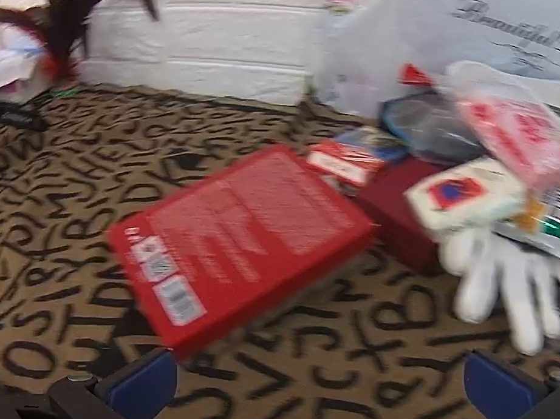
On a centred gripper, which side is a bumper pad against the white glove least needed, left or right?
left
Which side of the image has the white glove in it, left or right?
right
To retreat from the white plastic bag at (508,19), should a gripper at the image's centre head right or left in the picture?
left
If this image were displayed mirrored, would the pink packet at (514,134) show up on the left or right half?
left
